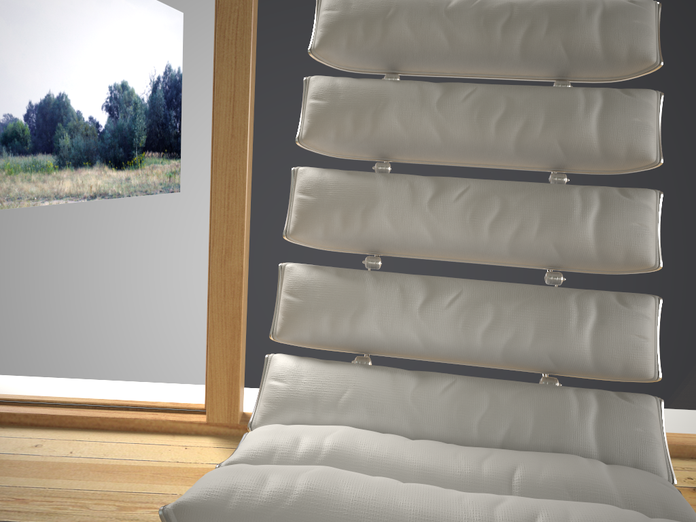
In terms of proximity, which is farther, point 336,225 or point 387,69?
point 387,69

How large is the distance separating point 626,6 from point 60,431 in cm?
147

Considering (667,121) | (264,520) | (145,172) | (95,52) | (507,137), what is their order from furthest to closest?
(145,172), (95,52), (667,121), (507,137), (264,520)

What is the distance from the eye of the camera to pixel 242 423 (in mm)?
1464

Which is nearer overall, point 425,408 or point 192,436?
point 425,408

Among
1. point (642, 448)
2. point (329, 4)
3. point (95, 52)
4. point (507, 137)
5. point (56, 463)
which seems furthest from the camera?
point (95, 52)

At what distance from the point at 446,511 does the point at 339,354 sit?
35.5 inches

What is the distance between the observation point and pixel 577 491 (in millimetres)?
677

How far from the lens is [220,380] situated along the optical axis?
144cm

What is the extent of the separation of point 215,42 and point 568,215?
90cm

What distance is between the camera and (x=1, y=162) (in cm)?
1770

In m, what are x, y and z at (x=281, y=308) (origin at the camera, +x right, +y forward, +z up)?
(-0.10, 0.92, -0.10)

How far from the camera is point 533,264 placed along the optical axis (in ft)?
3.05

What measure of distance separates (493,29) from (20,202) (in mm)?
20406

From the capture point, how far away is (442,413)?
0.81 metres

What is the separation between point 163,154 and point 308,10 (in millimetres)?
26358

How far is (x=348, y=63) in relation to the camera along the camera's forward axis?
3.39ft

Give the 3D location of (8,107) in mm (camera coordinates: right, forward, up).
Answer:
(-9998, 17742, 3981)

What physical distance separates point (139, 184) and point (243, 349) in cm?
2481

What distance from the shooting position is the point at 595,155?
0.91 m

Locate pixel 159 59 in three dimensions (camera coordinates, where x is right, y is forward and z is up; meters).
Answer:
(-7.90, 25.24, 7.69)

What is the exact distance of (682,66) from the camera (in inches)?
54.0

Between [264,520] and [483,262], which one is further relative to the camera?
[483,262]
